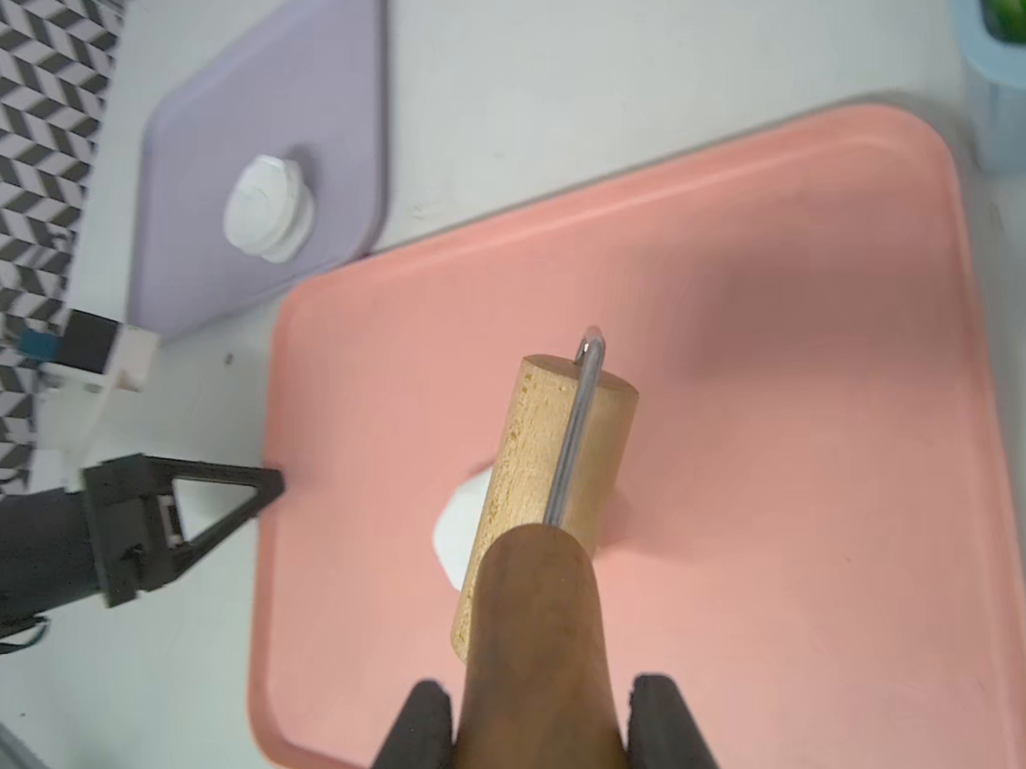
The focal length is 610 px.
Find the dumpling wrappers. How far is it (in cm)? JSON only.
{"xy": [265, 210], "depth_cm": 42.3}
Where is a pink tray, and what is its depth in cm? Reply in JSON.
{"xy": [814, 536], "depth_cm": 22.2}
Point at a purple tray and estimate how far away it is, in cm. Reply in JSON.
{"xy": [285, 45], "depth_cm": 49.3}
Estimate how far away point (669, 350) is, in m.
0.26
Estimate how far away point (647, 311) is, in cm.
27.3
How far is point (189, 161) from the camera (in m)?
0.55
